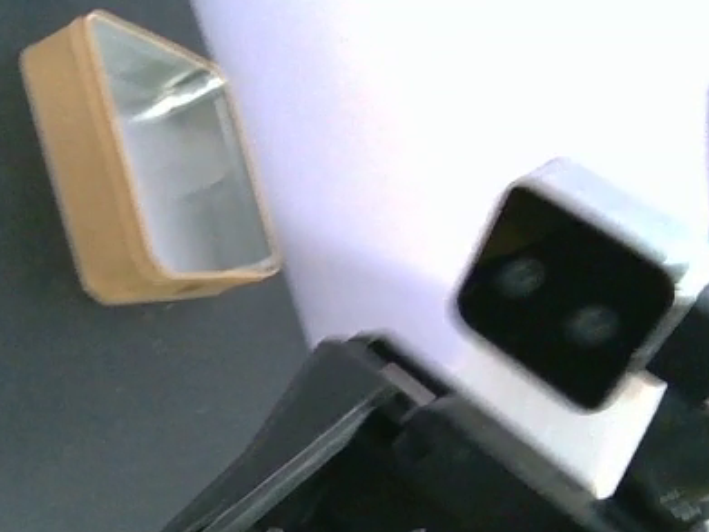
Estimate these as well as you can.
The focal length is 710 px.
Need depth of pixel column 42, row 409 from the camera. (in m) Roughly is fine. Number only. 0.40
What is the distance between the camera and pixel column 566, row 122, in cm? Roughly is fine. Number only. 72
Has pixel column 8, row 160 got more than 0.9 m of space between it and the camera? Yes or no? No
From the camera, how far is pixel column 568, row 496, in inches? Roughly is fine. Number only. 6
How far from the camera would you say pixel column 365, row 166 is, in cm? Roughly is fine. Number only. 78
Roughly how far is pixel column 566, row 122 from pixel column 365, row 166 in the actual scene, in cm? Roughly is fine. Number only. 21
